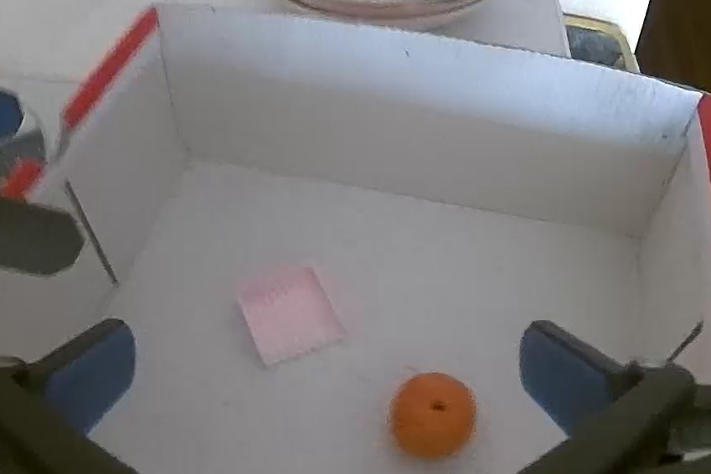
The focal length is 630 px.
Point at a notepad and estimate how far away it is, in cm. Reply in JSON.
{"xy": [291, 314], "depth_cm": 29.6}
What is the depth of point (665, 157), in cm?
27.4
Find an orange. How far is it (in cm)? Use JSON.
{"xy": [432, 414], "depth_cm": 23.6}
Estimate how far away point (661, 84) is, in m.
0.25
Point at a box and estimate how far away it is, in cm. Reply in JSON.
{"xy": [428, 113], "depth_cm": 30.4}
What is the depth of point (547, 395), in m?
0.12
